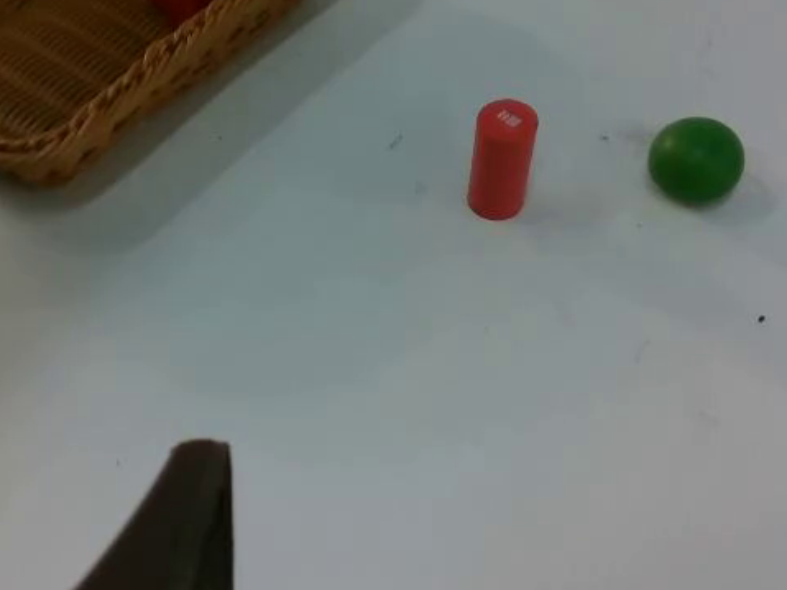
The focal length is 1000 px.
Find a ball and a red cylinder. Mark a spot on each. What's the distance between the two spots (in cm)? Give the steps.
Ball: pixel (695, 160), depth ~ 49.7 cm
Red cylinder: pixel (506, 125), depth ~ 48.0 cm
Offset in the image plane ~ 9.7 cm
Depth offset = 49.7 - 48.0 = 1.7 cm
Total distance = sqrt(offset in the image plane**2 + depth offset**2) = sqrt(9.7**2 + 1.7**2) = 9.8 cm
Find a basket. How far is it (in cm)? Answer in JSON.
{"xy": [13, 35], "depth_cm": 62.9}
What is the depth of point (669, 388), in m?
0.449
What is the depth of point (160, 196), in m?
0.549
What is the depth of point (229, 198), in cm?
54.5
